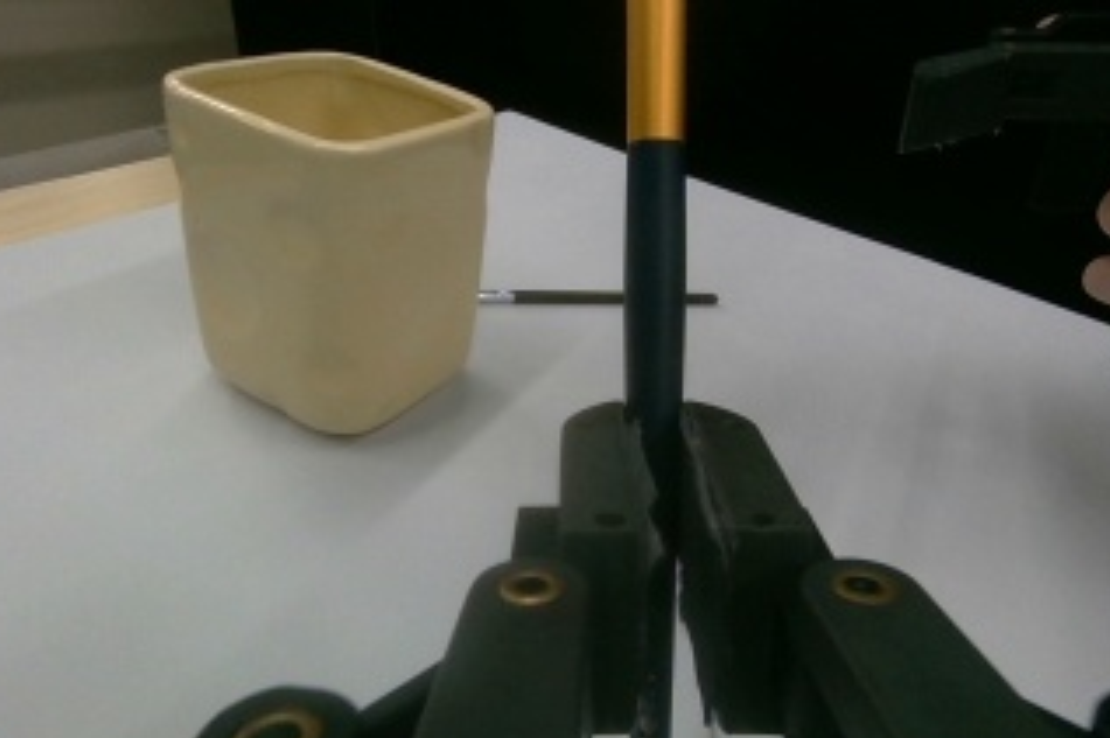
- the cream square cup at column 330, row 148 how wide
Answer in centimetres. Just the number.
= 9.6
